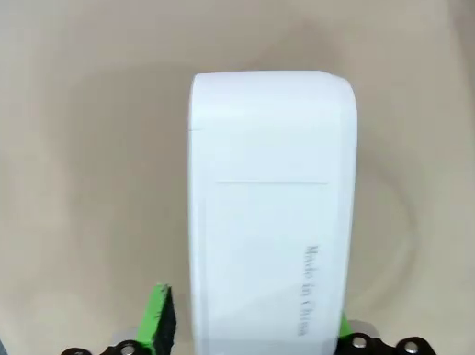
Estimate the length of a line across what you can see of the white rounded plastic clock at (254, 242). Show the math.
Physical span ≈ 4.8 cm
Edges: (189, 242), (350, 242)
Span in pixels = 350 − 189 = 161 px
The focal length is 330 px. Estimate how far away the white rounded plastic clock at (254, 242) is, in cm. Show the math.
Depth = focal length × physical span ÷ span in pixels = 330 × 4.8 ÷ 161 = 9.8 cm
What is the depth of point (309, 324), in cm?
10.2
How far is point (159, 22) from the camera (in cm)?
14.1
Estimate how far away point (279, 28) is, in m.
0.144
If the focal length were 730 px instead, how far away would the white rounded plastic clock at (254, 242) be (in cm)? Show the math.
Depth = focal length × physical span ÷ span in pixels = 730 × 4.8 ÷ 161 = 21.8 cm
